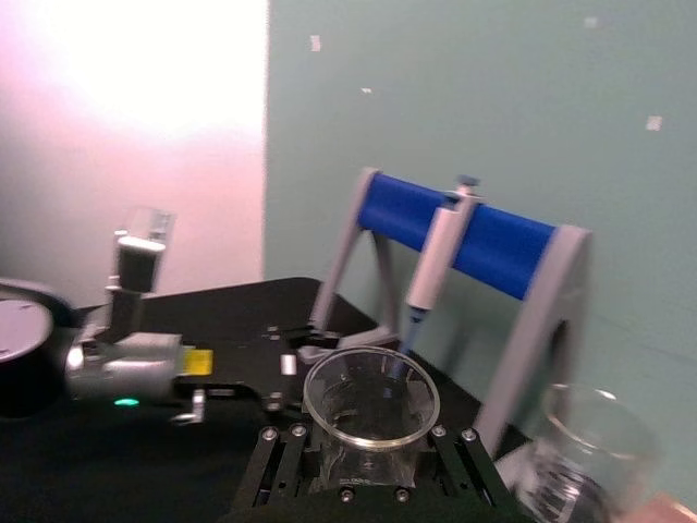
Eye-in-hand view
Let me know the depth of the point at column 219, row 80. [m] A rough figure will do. It's 0.95m away.
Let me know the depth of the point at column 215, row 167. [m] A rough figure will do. It's 1.01m away.
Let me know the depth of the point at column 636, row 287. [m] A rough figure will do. It's 0.39m away.
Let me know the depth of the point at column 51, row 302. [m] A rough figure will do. It's 0.34m away.
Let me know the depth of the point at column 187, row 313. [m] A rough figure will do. It's 0.70m away.
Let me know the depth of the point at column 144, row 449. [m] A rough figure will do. It's 0.43m away.
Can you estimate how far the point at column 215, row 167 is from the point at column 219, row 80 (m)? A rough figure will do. ~0.19m
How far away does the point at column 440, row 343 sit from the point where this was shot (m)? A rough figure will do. It's about 0.62m away.
